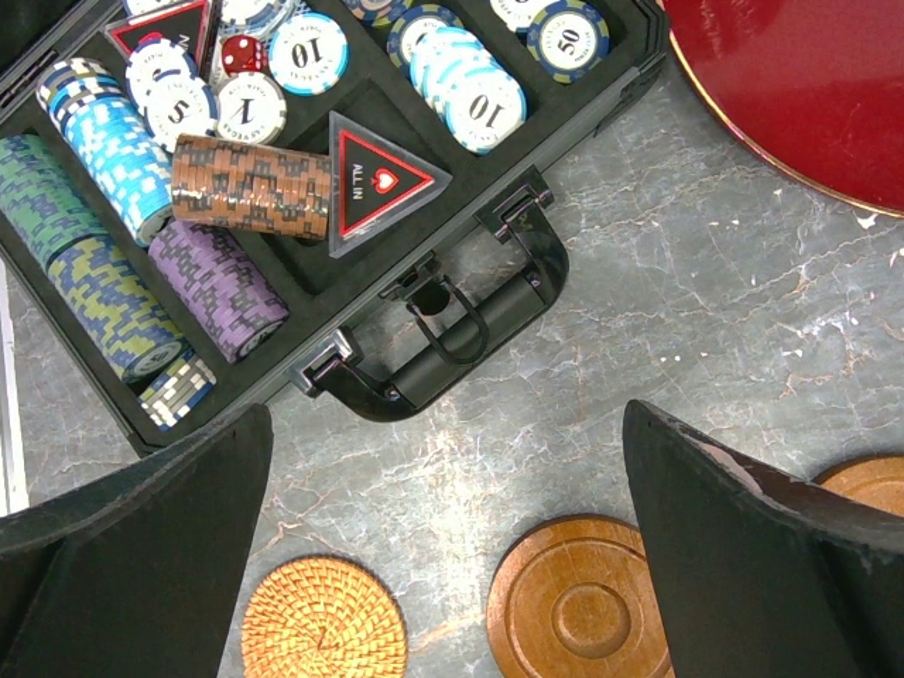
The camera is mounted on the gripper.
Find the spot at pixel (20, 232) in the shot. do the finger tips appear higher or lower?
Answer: In the shot, the finger tips appear lower than the spot at pixel (20, 232).
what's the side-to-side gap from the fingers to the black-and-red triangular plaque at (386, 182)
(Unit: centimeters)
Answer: From here, 2.9 cm left.
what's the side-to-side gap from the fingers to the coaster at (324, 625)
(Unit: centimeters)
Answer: From here, 7.0 cm left.
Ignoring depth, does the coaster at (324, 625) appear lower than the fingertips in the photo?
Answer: Yes.
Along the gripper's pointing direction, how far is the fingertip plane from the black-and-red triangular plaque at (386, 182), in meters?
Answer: The black-and-red triangular plaque at (386, 182) is 0.166 m ahead.
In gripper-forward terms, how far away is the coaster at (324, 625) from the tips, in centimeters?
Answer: I'd say 1.4 cm.
